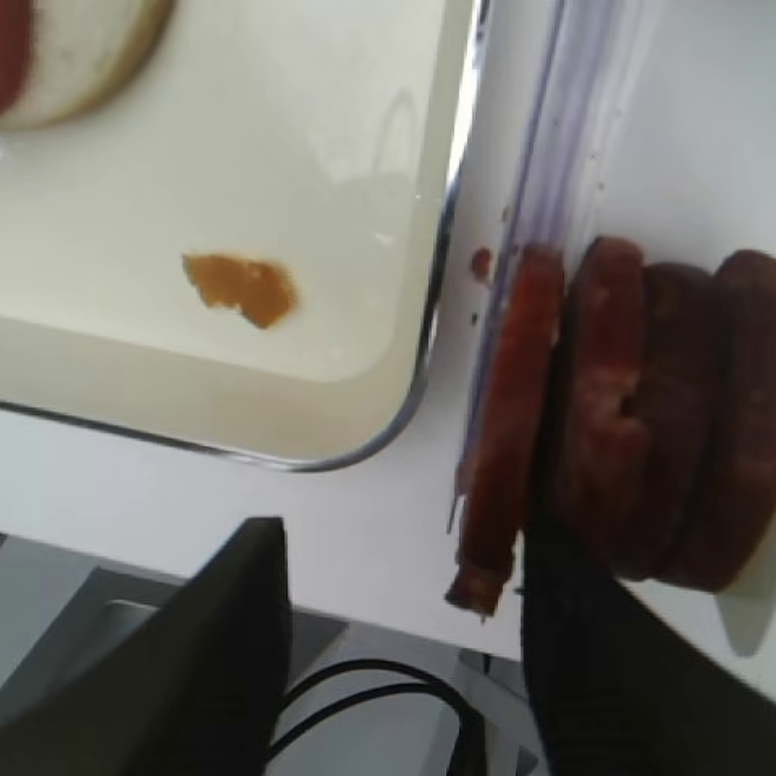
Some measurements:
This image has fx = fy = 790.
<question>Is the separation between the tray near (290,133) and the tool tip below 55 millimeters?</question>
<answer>No.</answer>
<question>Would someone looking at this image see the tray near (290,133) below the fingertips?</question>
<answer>No.</answer>
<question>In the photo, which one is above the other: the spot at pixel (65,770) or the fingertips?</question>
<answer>The fingertips.</answer>
